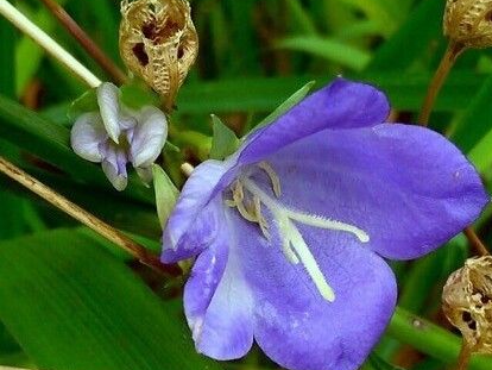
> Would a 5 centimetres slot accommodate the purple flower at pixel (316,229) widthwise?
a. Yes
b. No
a
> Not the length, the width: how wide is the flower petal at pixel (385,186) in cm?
1.4 centimetres
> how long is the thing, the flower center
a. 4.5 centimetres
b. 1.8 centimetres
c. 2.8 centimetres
b
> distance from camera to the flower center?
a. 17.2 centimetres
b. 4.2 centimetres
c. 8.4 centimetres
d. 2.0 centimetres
a
